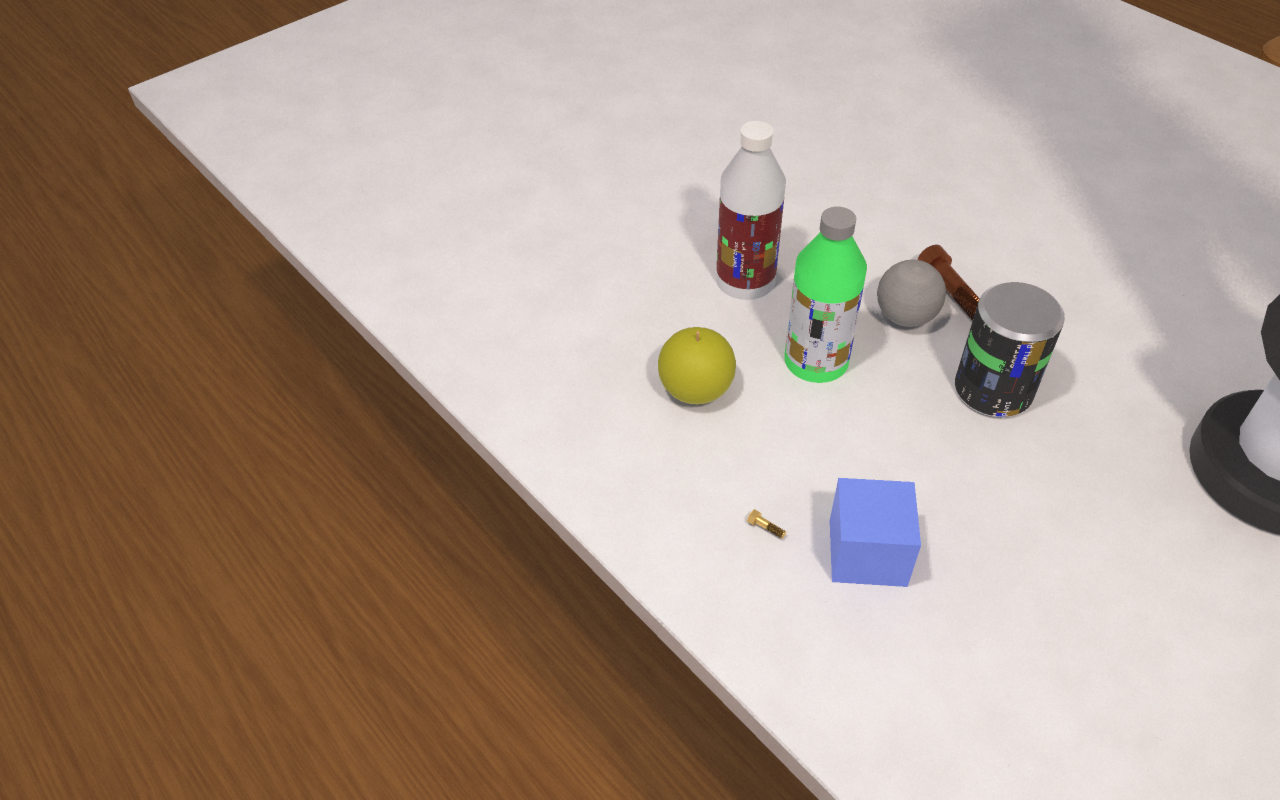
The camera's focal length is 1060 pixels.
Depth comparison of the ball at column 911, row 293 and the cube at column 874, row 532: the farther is the ball.
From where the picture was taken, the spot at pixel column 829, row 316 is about 96 cm away.
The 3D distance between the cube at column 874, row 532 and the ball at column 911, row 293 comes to 29 cm.
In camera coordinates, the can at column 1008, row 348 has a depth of 92 cm.
